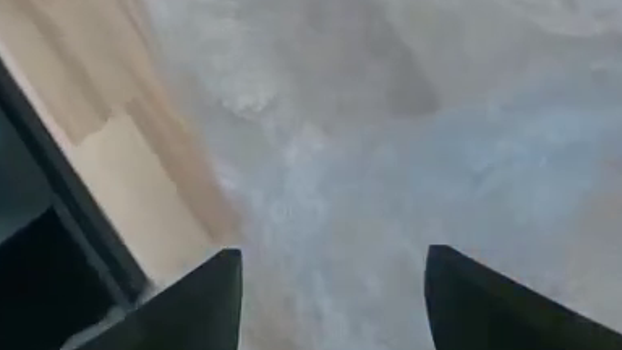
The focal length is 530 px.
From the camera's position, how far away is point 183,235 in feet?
0.715

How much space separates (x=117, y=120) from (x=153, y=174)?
0.026m

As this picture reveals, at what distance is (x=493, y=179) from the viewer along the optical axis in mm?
191

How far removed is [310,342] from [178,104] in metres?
0.111

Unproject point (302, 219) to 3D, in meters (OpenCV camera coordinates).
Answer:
(-0.004, 0.018, 0.207)

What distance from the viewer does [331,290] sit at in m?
0.211

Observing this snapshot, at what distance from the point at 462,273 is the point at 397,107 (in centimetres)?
10.8

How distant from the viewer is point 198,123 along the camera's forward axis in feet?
0.679

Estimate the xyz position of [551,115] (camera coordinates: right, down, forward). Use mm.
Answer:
(82, -20, 183)

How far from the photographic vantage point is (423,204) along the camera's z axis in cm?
19.8

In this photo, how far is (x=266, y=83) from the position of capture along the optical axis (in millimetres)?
199

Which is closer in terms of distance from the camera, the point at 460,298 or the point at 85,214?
the point at 460,298

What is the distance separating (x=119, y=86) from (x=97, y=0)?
34 mm

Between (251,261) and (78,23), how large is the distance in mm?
120

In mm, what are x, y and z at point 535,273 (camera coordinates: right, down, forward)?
(81, 36, 195)

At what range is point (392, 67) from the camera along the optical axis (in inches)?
7.45

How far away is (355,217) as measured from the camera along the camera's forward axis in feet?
0.667

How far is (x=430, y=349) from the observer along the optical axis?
0.209 m

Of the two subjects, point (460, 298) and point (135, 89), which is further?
point (135, 89)

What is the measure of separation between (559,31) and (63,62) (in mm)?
187
